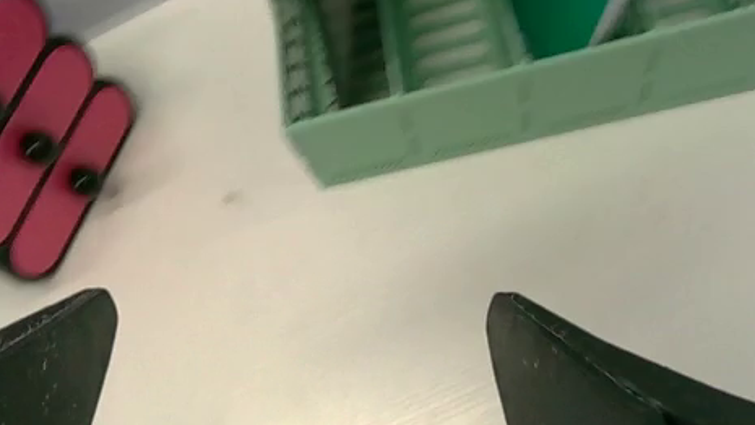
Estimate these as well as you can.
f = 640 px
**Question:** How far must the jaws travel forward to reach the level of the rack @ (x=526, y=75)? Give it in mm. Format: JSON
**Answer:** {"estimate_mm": 260}

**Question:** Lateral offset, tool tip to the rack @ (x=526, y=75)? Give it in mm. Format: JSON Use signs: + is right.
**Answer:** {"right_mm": 136}

